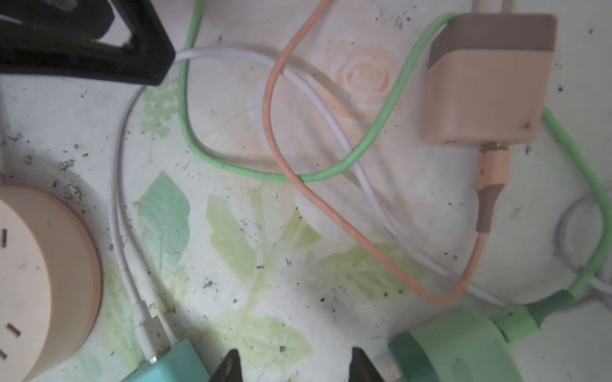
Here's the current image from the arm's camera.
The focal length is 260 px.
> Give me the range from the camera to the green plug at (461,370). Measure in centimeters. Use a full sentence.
The z-distance from the camera to the green plug at (461,370) is 11 cm.
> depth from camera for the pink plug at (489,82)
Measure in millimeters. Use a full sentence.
The pink plug at (489,82) lies at roughly 111 mm from the camera.
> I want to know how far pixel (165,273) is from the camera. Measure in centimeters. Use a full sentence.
Pixel (165,273) appears at a camera distance of 14 cm.
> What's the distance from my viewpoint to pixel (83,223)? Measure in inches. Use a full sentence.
The camera sees pixel (83,223) at a depth of 6 in.
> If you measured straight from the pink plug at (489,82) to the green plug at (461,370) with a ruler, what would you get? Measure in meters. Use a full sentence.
Taking depth into account, the pink plug at (489,82) and the green plug at (461,370) are 0.11 m apart.
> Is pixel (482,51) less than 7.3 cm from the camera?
No.
